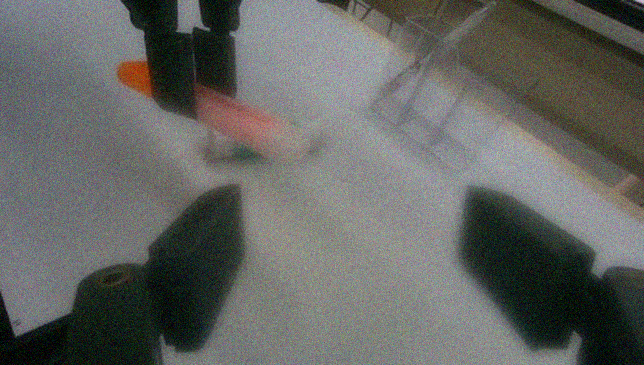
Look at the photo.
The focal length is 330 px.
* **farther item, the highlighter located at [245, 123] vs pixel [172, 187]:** pixel [172, 187]
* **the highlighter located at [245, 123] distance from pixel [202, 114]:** 27 mm
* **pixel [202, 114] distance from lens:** 173 mm
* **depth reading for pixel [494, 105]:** 287 mm
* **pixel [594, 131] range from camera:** 1373 mm
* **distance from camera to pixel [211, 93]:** 181 mm
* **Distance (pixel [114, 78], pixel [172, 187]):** 139 mm
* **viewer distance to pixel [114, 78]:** 288 mm
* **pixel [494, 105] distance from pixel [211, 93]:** 238 mm
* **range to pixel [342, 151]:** 307 mm
